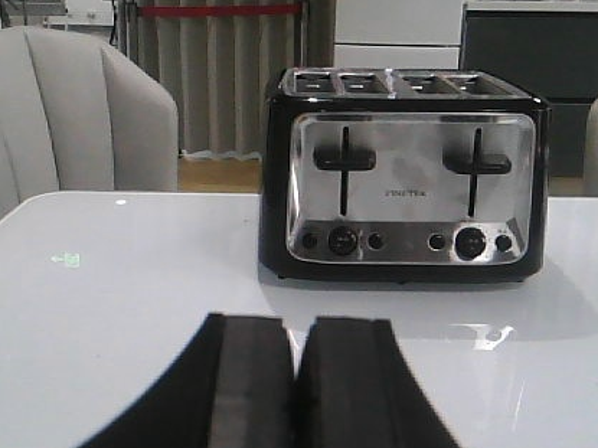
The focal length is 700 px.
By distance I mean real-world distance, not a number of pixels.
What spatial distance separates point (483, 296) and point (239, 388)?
0.579 metres

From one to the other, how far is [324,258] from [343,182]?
0.071 meters

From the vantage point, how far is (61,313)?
600mm

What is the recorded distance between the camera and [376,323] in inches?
4.51

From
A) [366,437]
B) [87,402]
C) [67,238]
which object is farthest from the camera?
[67,238]

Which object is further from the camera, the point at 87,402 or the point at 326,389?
the point at 87,402

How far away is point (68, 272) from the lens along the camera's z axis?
2.232 feet

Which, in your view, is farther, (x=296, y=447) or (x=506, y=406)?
(x=506, y=406)

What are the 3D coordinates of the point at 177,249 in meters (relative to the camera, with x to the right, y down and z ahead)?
(-0.127, 0.027, 0.742)

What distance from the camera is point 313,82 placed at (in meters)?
0.748

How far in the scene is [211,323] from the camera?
113 millimetres

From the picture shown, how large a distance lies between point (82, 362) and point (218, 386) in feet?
1.511

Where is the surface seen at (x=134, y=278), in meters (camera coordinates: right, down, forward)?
(-0.156, 0.052, 0.671)

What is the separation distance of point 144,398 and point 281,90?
1.909 ft

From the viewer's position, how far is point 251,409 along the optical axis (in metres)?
0.091

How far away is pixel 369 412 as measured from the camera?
90mm

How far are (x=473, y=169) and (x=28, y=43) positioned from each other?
46.94 inches

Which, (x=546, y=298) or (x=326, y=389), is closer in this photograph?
(x=326, y=389)

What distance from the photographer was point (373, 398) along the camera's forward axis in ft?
0.306

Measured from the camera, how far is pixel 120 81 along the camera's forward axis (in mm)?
1594

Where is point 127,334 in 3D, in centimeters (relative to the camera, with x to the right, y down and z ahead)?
(-13.6, 8.8, 56.3)

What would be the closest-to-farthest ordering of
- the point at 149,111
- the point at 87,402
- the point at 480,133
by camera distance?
the point at 87,402
the point at 480,133
the point at 149,111

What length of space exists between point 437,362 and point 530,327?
0.106m
